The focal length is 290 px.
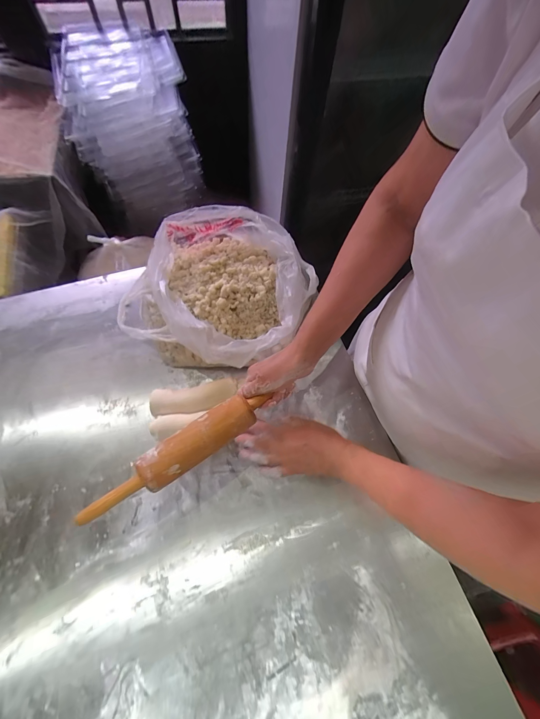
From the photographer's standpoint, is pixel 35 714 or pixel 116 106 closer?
pixel 35 714

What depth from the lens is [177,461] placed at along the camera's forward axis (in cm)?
37.6

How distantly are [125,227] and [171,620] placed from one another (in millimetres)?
1034

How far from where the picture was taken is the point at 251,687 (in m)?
0.393

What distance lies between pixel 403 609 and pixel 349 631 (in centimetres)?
8.9

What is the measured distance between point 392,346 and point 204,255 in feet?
1.302

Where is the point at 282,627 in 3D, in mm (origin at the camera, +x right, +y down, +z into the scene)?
(19, 392, 418)

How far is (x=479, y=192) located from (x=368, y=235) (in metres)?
0.199

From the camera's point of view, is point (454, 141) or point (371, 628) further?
point (371, 628)

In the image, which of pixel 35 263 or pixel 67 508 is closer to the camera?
pixel 67 508

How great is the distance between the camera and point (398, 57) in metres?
0.558

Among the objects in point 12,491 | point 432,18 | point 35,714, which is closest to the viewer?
point 35,714

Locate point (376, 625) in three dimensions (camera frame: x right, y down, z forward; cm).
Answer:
(15.8, 39.5, 42.5)

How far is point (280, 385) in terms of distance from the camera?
0.417m

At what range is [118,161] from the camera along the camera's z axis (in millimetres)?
758

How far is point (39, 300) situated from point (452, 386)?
75.8 cm

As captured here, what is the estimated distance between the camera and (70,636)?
400mm

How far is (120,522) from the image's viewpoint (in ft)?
1.509

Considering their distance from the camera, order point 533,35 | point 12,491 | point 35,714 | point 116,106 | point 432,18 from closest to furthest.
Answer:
point 533,35
point 35,714
point 12,491
point 432,18
point 116,106

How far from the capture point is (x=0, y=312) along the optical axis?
1.949 ft

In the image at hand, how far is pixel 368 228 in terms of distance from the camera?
36.1 centimetres

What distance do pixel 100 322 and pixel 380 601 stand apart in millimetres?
699

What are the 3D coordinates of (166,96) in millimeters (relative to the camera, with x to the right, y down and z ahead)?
(-260, -659, 717)
